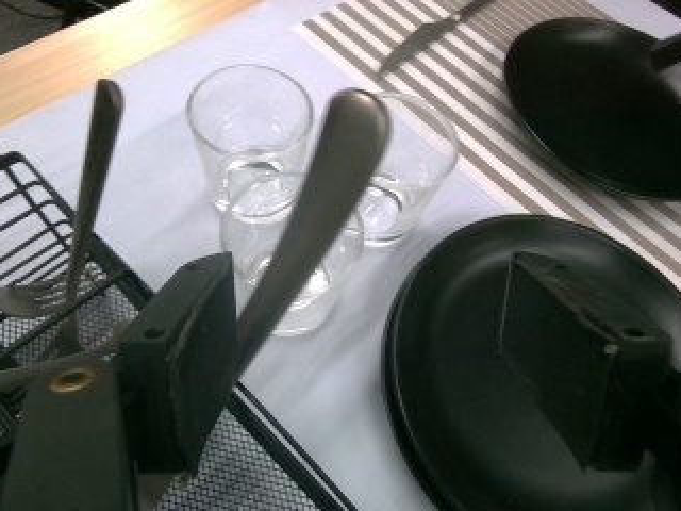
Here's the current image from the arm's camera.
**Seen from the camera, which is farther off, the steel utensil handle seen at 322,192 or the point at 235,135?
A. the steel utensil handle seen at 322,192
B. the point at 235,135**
B

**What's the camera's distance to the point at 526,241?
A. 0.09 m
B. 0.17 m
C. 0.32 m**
C

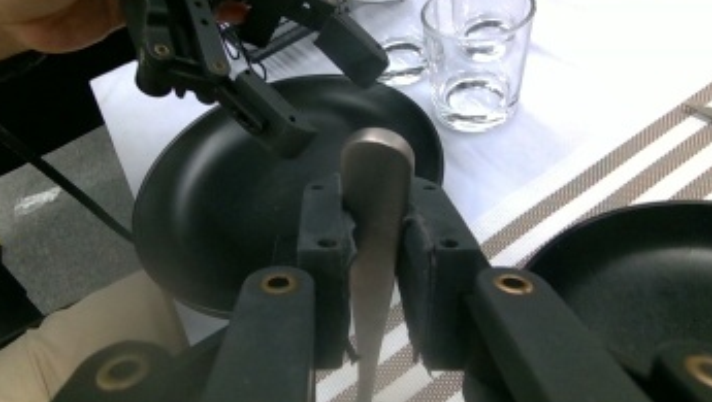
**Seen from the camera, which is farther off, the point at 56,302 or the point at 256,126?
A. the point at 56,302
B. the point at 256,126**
A

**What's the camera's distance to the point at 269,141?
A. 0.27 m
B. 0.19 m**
B

